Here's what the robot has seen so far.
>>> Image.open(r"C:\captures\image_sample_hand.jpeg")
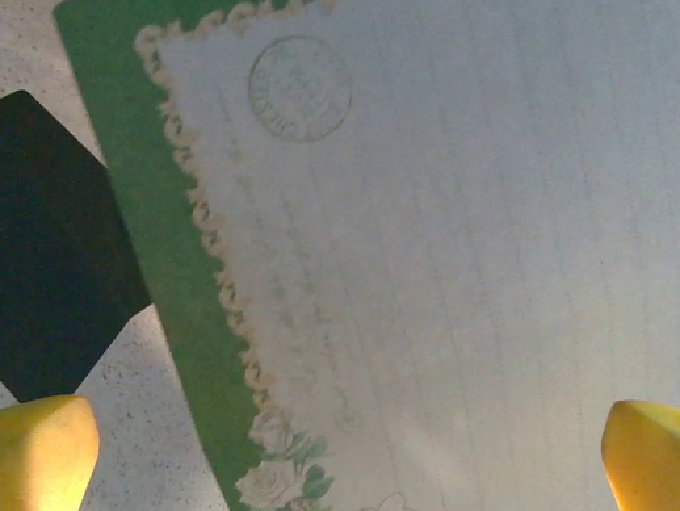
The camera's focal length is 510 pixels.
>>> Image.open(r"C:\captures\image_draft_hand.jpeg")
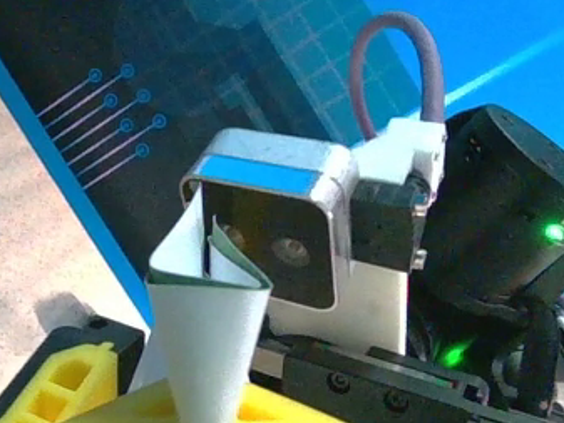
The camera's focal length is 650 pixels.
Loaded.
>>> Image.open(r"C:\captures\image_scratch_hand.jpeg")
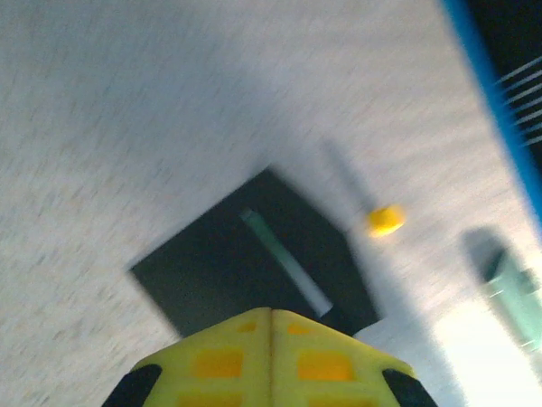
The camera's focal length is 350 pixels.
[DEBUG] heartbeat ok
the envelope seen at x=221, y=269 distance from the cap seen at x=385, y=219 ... 175 mm.
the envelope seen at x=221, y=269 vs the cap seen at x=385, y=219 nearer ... The envelope.
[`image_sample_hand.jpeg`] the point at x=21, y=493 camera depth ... 76 mm.
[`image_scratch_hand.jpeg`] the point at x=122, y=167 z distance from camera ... 276 mm.
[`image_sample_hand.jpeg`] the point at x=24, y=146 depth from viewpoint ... 344 mm.
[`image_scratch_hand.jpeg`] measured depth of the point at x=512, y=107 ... 571 mm.
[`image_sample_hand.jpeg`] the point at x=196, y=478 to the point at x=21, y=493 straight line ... 338 mm.
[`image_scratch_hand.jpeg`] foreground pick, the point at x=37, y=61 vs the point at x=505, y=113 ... The point at x=37, y=61.
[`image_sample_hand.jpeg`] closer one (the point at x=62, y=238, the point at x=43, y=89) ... The point at x=62, y=238.
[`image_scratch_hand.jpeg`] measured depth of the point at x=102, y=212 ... 262 mm.
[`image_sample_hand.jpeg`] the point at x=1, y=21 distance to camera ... 395 mm.
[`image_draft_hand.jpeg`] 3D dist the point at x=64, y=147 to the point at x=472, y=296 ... 676 mm.
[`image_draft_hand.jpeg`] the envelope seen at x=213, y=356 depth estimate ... 65 mm.
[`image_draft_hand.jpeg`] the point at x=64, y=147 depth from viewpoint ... 812 mm.
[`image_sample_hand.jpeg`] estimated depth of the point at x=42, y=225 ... 340 mm.
